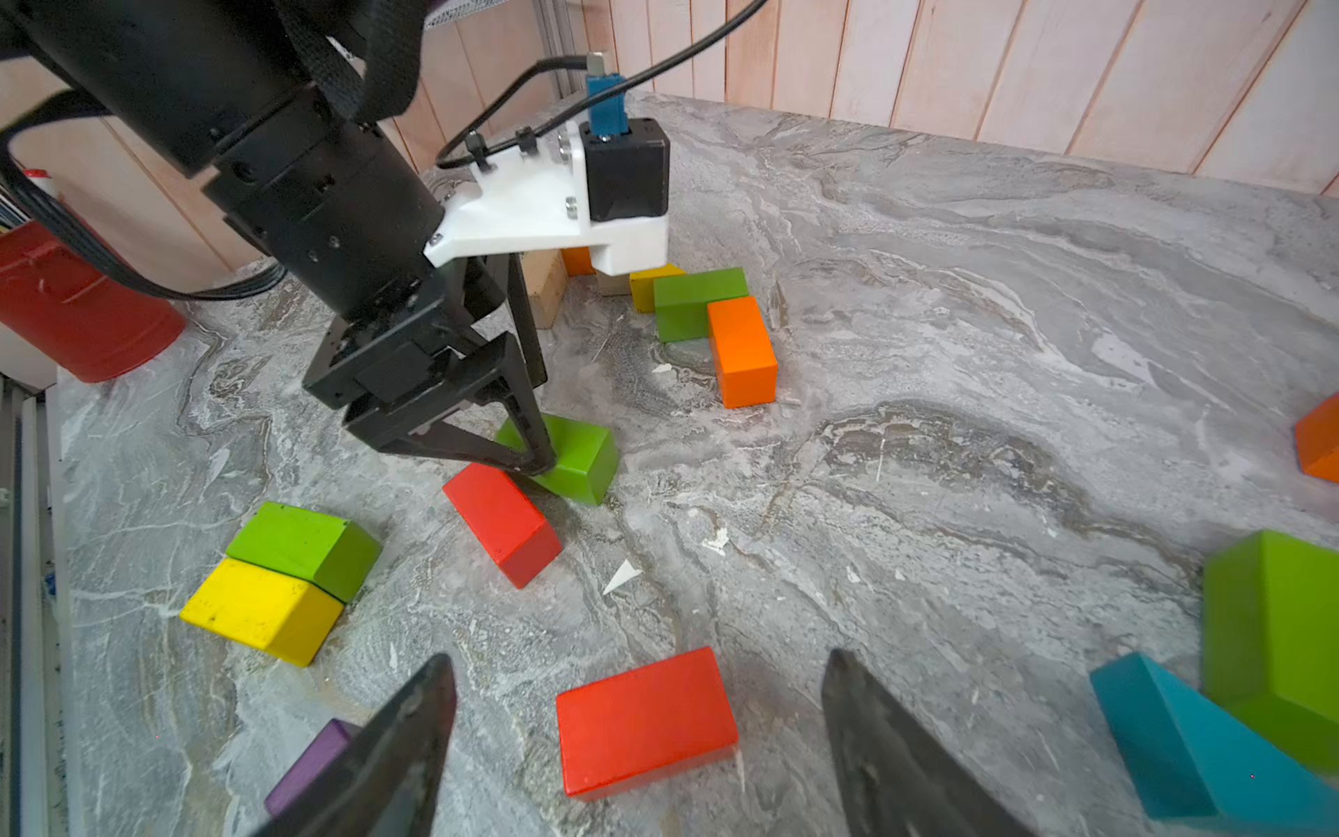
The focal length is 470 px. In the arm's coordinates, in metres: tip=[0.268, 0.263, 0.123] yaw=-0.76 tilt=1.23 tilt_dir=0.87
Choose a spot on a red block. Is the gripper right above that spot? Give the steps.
Red block: pixel (644, 725)
Spot straight below the gripper: (685, 759)
Offset right in the image ≈ -0.014 m
Offset up in the image ≈ 0.009 m
Image right, in the arm's axes = (cos(yaw), sin(yaw)) = (cos(-0.76), sin(-0.76)) = (0.725, -0.689)
Image up, in the arm's axes = (-sin(yaw), cos(yaw)) = (0.689, 0.725)
Move = offset right × image right + offset up × image up = -0.014 × (0.725, -0.689) + 0.009 × (0.689, 0.725) = (-0.004, 0.016) m
Target = tip + move = (0.268, 0.263) + (-0.004, 0.016) = (0.264, 0.279) m
Distance to move = √((-0.004)² + 0.016²) = 0.016 m
Lined up (within 0.02 m)? 0.016 < 0.02, so yes
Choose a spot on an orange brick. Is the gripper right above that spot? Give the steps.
Orange brick: pixel (741, 344)
Spot straight below the gripper: (685, 759)
Offset right in the image ≈ 0.041 m
Offset up in the image ≈ 0.181 m
Image right, in the arm's axes = (cos(yaw), sin(yaw)) = (cos(-0.76), sin(-0.76)) = (0.725, -0.689)
Image up, in the arm's axes = (-sin(yaw), cos(yaw)) = (0.689, 0.725)
Move = offset right × image right + offset up × image up = 0.041 × (0.725, -0.689) + 0.181 × (0.689, 0.725) = (0.154, 0.103) m
Target = tip + move = (0.268, 0.263) + (0.154, 0.103) = (0.422, 0.366) m
Distance to move = √(0.154² + 0.103²) = 0.185 m
Lined up (within 0.02 m)? 0.185 ≥ 0.02, so no
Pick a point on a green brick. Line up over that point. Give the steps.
Green brick: pixel (318, 547)
Spot straight below the gripper: (685, 759)
Offset right in the image ≈ -0.173 m
Offset up in the image ≈ 0.081 m
Image right, in the arm's axes = (cos(yaw), sin(yaw)) = (cos(-0.76), sin(-0.76)) = (0.725, -0.689)
Image up, in the arm's axes = (-sin(yaw), cos(yaw)) = (0.689, 0.725)
Move = offset right × image right + offset up × image up = -0.173 × (0.725, -0.689) + 0.081 × (0.689, 0.725) = (-0.070, 0.178) m
Target = tip + move = (0.268, 0.263) + (-0.070, 0.178) = (0.198, 0.441) m
Distance to move = √((-0.070)² + 0.178²) = 0.191 m
Lined up already (within 0.02 m)? 0.191 ≥ 0.02, so no
